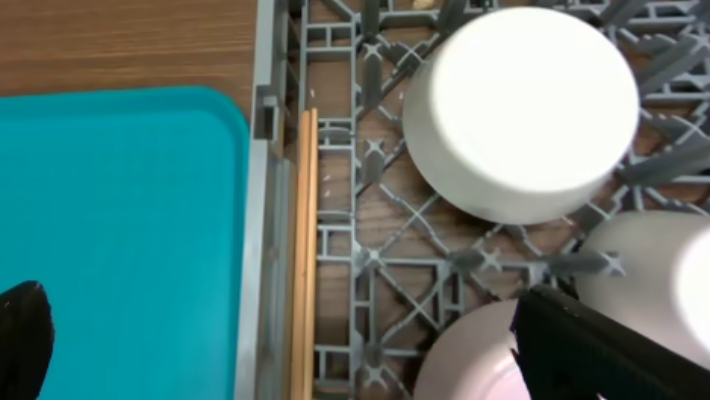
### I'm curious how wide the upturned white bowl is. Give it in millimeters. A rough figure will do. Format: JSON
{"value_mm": 100}

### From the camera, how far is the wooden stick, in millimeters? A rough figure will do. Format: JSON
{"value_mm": 292}

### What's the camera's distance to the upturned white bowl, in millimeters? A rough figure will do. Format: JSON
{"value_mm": 235}

